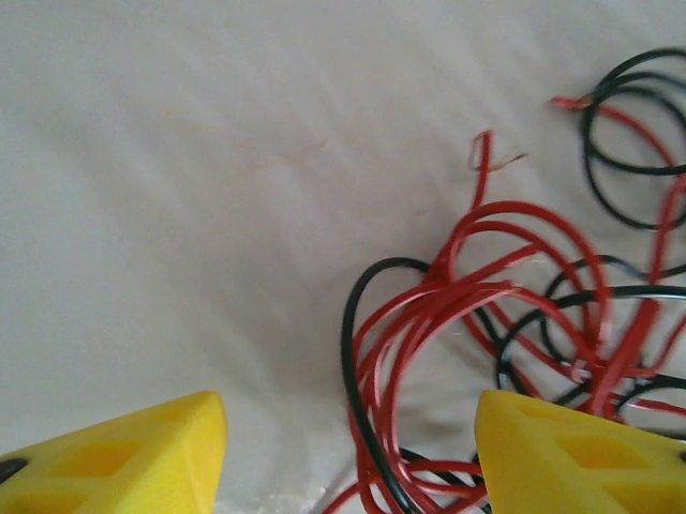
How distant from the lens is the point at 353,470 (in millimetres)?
142

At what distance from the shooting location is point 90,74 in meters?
0.130

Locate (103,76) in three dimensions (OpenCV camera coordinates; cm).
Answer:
(-7.5, -5.6, 13.1)

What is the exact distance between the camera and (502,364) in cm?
14.6

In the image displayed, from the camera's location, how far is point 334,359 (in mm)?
142

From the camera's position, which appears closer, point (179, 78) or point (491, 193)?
point (179, 78)

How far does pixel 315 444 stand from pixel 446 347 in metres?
0.056

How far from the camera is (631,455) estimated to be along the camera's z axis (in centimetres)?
6.5

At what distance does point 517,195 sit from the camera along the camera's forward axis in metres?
0.160

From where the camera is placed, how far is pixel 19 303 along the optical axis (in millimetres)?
123

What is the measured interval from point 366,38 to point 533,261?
10.3 centimetres

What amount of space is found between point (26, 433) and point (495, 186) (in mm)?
173

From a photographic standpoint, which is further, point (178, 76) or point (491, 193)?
point (491, 193)

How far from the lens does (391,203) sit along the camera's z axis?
14.9 cm

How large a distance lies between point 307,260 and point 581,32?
0.477ft

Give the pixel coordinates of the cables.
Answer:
[429,322]

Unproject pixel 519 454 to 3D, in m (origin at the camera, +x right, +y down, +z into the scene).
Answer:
(0.030, 0.034, 0.072)
